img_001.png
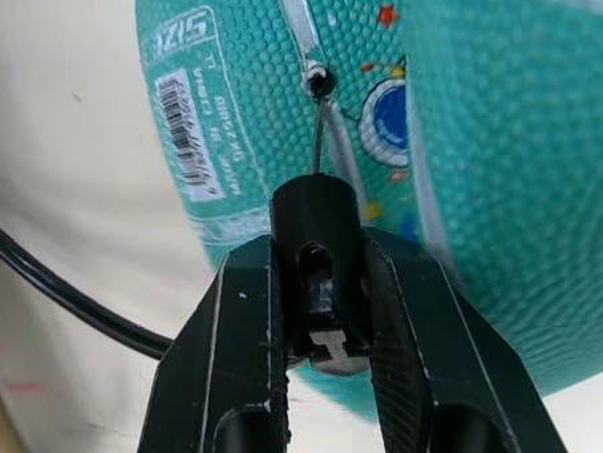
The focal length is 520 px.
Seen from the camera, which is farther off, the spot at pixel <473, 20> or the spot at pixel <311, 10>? the spot at pixel <311, 10>
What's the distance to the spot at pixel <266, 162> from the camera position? It's about 4.4 inches away.
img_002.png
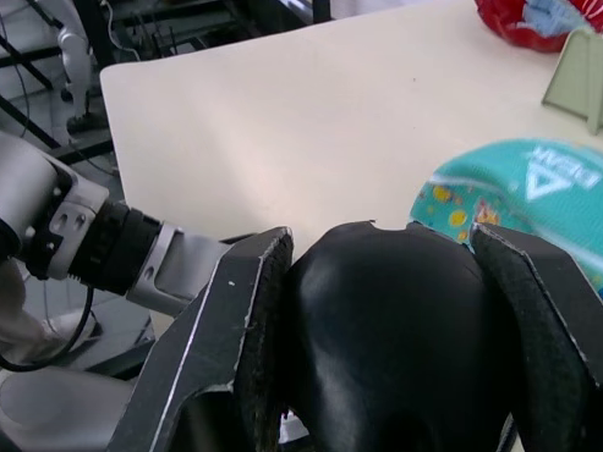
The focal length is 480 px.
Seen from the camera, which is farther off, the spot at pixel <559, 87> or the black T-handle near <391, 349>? It's the spot at pixel <559, 87>.
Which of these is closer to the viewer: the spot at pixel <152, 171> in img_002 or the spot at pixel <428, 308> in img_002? Should be the spot at pixel <428, 308> in img_002.
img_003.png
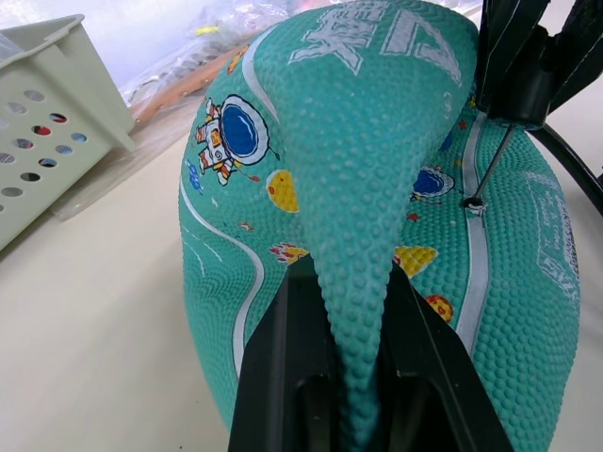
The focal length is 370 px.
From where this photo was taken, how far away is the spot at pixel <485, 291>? 3.8 inches.
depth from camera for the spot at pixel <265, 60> I'd estimate 3.5 inches.
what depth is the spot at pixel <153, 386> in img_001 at 2.5 inches.
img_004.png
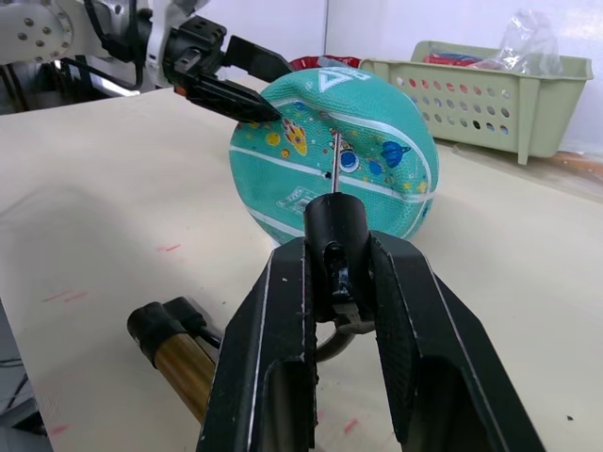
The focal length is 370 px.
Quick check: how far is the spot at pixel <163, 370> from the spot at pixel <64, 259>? approx 6.7 inches
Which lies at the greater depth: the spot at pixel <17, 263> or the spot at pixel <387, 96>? The spot at pixel <17, 263> is the farther one.
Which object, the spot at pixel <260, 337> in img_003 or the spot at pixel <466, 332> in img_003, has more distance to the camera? The spot at pixel <466, 332> in img_003 is the more distant one.
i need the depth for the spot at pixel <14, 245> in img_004 The camera is 13.4 inches from the spot at pixel <14, 245> in img_004.
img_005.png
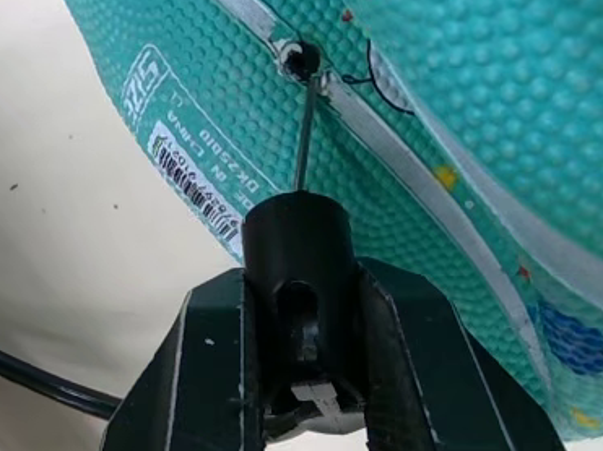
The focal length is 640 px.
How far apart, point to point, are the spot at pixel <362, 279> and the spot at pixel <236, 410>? It's about 1.4 inches.
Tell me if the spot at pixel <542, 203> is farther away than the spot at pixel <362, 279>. no
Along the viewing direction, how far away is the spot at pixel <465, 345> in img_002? The depth is 2.7 inches.
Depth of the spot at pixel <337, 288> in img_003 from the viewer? It's 2.4 inches away.
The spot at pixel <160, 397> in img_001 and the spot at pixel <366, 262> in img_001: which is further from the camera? My answer is the spot at pixel <366, 262> in img_001.
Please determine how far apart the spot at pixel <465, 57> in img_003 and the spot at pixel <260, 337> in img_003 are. The distance is about 3.7 inches.
